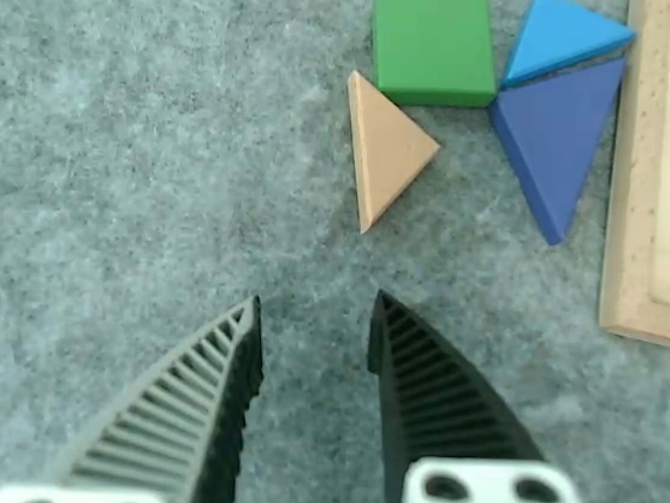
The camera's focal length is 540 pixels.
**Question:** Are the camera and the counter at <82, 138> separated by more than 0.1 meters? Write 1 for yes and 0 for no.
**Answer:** 1

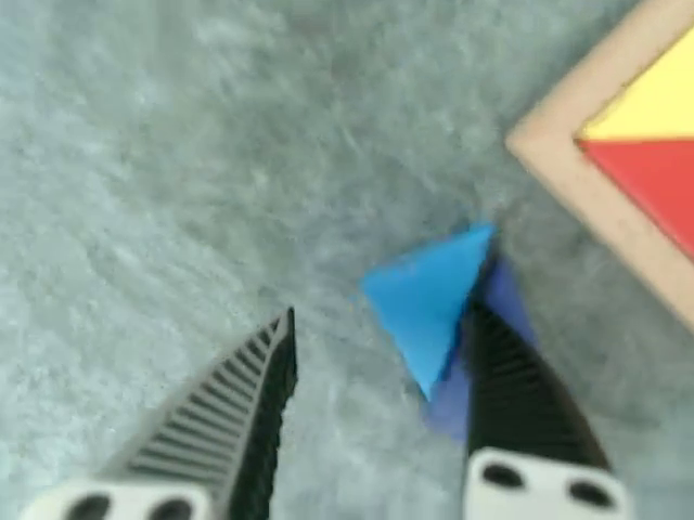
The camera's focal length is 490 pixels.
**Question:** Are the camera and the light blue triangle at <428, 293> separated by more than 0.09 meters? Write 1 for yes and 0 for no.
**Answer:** 1

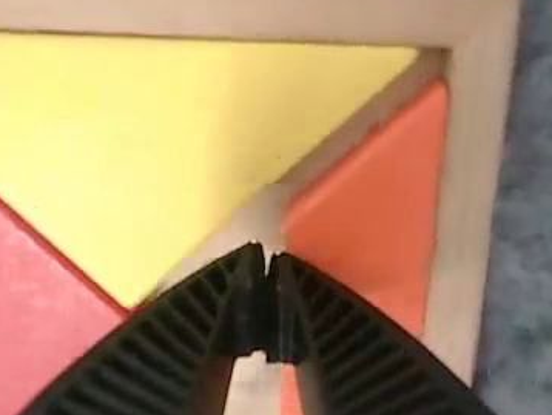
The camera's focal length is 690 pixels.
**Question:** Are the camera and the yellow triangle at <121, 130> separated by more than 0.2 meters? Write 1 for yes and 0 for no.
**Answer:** 0

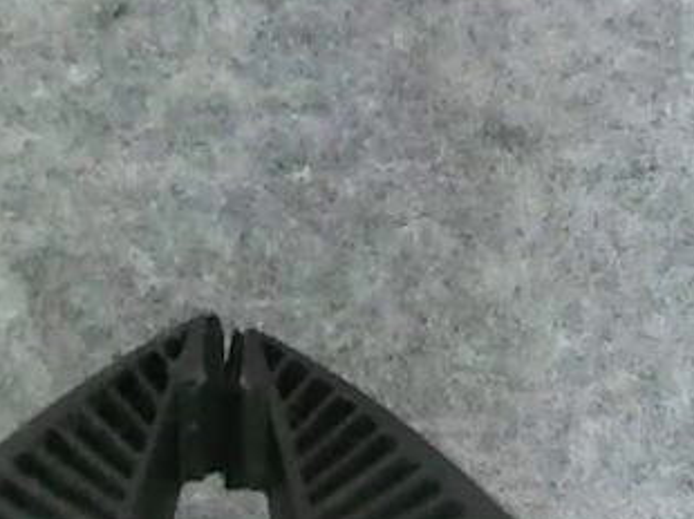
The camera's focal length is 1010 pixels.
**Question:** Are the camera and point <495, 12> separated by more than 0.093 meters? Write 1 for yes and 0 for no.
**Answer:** 1

